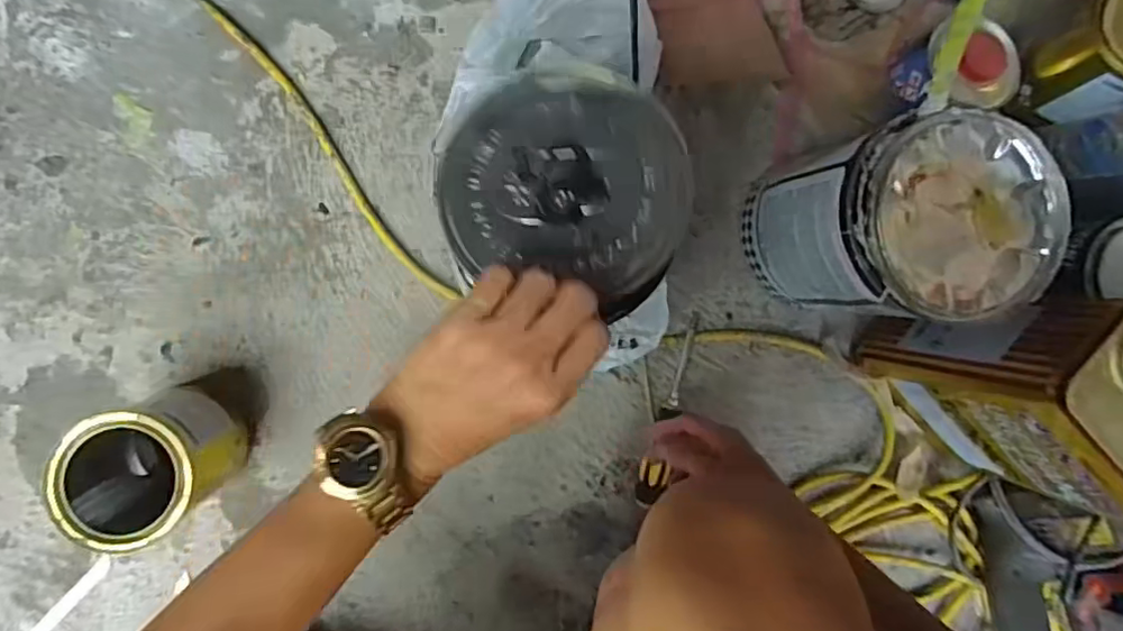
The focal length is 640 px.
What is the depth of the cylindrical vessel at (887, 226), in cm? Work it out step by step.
Edges: (742, 216), (1071, 216)
Actual size ~ 29.2 cm
Size in the image = 1071 - 742 = 329 px
Distance = focal length * actual size / size in the image = 640 * 29.2 / 329 = 56.8 cm
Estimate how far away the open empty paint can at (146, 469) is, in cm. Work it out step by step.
Edges: (61, 532), (213, 398)
Actual size ~ 17.1 cm
Size in the image = sqrt((213 - 61)**2 + (532 - 398)**2) = 203 px
Distance = focal length * actual size / size in the image = 640 * 17.1 / 203 = 53.9 cm
